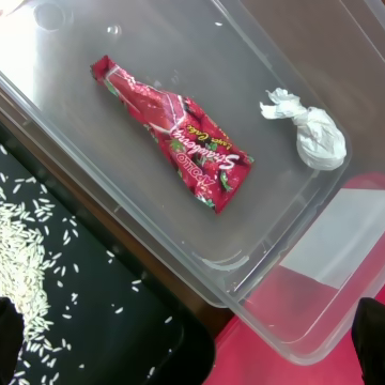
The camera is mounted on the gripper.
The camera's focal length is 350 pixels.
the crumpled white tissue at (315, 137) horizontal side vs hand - right
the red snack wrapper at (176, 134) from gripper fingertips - 7 inches
